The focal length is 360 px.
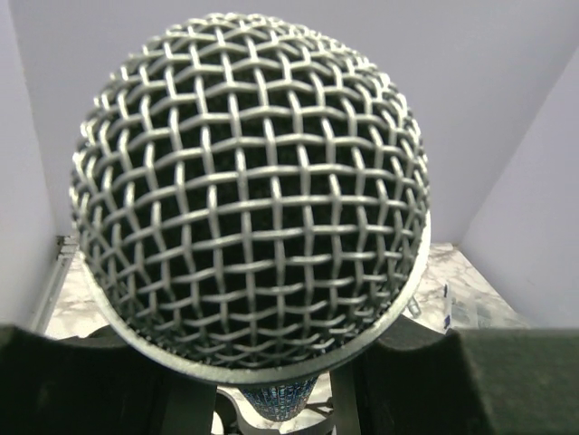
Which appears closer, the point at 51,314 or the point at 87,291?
the point at 51,314

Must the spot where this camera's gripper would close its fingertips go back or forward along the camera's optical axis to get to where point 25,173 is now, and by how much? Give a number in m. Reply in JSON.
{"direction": "forward", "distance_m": 0.496}

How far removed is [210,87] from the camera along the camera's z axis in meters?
0.059

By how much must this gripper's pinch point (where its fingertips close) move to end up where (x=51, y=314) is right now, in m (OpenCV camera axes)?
(-0.438, 0.151, 0.498)

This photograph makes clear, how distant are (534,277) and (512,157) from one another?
1.154ft

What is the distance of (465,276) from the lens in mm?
1047

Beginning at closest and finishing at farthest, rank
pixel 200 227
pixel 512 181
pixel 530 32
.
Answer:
pixel 200 227 < pixel 530 32 < pixel 512 181

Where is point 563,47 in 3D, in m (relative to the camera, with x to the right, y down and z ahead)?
(0.665, -0.426, 0.860)

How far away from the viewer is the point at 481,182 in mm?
1068

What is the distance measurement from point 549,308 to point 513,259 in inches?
6.26

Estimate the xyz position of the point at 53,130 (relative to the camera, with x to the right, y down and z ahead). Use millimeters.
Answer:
(-473, -182, 696)

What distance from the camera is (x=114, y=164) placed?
0.061 m

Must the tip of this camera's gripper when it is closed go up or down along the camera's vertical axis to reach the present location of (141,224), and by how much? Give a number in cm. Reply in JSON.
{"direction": "up", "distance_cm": 1.8}

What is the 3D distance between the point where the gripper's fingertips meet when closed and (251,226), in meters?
0.093

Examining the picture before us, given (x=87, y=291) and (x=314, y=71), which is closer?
(x=314, y=71)

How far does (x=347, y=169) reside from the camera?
61 millimetres

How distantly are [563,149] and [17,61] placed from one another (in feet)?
3.969

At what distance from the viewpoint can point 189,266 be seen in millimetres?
59

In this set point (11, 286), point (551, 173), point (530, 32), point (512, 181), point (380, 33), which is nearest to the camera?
point (11, 286)

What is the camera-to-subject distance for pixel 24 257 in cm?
64.9

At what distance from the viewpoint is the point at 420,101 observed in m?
0.853

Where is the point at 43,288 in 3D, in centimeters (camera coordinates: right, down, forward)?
(-49.9, 13.4, 70.5)

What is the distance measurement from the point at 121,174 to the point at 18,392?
3.8 centimetres

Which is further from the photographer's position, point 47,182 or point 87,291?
point 47,182

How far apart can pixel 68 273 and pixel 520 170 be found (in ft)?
3.888

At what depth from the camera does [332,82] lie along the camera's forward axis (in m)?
0.061
